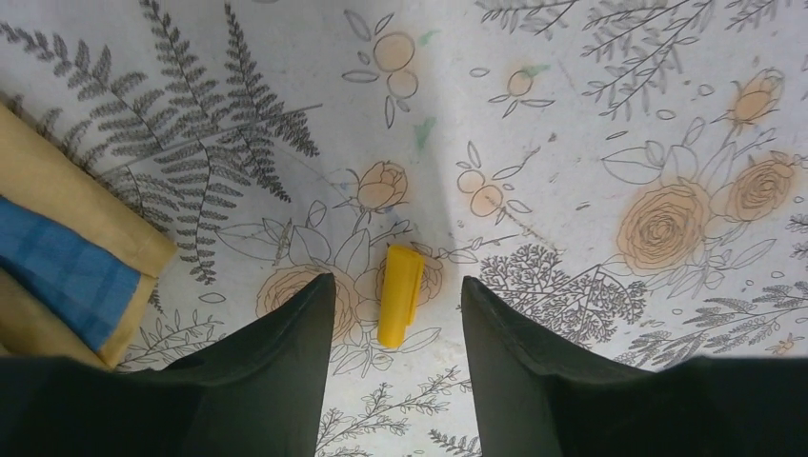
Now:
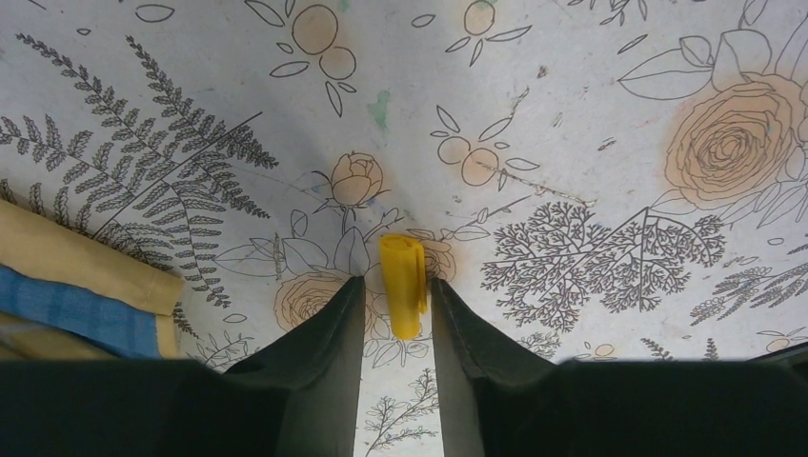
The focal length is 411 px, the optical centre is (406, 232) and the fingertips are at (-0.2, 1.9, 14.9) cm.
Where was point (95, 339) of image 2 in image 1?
[58, 288]
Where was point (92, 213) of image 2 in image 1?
[106, 155]
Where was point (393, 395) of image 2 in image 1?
[342, 408]
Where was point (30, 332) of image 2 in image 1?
out of view
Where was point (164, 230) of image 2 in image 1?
[177, 190]
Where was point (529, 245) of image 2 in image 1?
[505, 277]
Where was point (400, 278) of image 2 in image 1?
[402, 285]
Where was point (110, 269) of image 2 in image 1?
[109, 215]
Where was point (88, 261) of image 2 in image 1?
[89, 200]
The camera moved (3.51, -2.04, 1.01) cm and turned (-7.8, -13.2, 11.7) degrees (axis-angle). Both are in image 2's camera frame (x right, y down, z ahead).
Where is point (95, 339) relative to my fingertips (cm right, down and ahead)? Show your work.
Same point in image 1: (58, 288)
Lens distortion: small
Without the rotation = (58, 288) rotated by (7.8, 13.2, -11.7) degrees = (210, 278)
Disparity in x = 210 − 95 = 115 px
Pixels from centre = 210 − 406 = -196 px
Depth = (focal length × move right − pixels from centre × move ahead) ÷ disparity = (411 × 3.51 − (-196) × 1.01) ÷ 115 = (1442.61 − (-197.96)) ÷ 115 = 1640.57 ÷ 115 = 14.3 cm
Right of the camera ≈ -11.0 cm
Down from the camera ≈ 3.8 cm
Offset = (right, down, depth) − fingertips = (-11.0, 3.8, 14.3) − (-0.2, 1.9, 14.9) = (-10.8, 1.9, -0.6) cm
Would closing now pinch that exact spot? no
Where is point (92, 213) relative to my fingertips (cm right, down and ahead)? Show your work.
Same point in image 1: (106, 155)
Lens distortion: small
Without the rotation = (106, 155) rotated by (7.8, 13.2, -11.7) degrees = (214, 157)
Disparity in x = 214 − 92 = 122 px
Pixels from centre = 214 − 406 = -192 px
Depth = (focal length × move right − pixels from centre × move ahead) ÷ disparity = (411 × 3.51 − (-192) × 1.01) ÷ 122 = (1442.61 − (-193.92)) ÷ 122 = 1636.53 ÷ 122 = 13.4 cm
Right of the camera ≈ -10.4 cm
Down from the camera ≈ -0.6 cm
Offset = (right, down, depth) − fingertips = (-10.4, -0.6, 13.4) − (-0.2, 1.9, 14.9) = (-10.2, -2.5, -1.5) cm
Would closing now pinch that exact spot? no
